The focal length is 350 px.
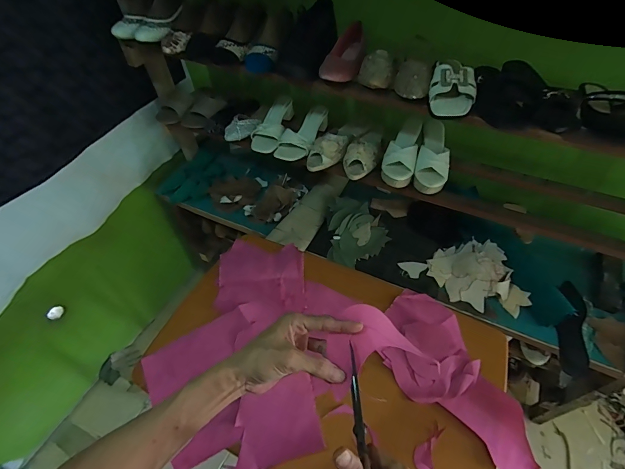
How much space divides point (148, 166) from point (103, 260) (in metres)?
0.379

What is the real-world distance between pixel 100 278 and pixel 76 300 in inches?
4.06

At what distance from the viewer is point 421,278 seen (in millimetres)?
1003

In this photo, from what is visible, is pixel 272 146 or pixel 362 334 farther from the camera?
pixel 272 146

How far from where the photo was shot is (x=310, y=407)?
70.7cm

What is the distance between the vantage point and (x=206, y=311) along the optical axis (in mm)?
854

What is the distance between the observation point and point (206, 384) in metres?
0.387

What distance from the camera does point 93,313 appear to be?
132.7 cm

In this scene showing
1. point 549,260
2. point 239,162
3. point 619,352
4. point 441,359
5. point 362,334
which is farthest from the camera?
point 239,162

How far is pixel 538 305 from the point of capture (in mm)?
912

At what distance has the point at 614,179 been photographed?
0.943m

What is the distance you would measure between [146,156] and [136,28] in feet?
1.474

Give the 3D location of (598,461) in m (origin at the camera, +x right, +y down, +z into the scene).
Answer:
(0.992, 0.789, 1.199)

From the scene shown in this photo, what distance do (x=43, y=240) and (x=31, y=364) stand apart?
1.497 ft

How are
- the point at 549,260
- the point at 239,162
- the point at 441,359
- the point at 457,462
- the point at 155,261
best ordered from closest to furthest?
the point at 457,462, the point at 441,359, the point at 549,260, the point at 239,162, the point at 155,261

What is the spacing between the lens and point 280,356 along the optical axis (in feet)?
1.263

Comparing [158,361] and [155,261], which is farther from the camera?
[155,261]

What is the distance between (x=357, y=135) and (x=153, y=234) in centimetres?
90.5

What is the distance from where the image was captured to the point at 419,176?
0.870m

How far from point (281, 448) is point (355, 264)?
522mm

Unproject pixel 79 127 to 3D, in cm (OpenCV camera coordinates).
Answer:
(-69.6, -31.8, 103.2)

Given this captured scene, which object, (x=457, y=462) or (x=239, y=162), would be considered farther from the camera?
(x=239, y=162)

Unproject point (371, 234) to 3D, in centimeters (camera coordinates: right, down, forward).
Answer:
(18.5, -0.1, 107.9)
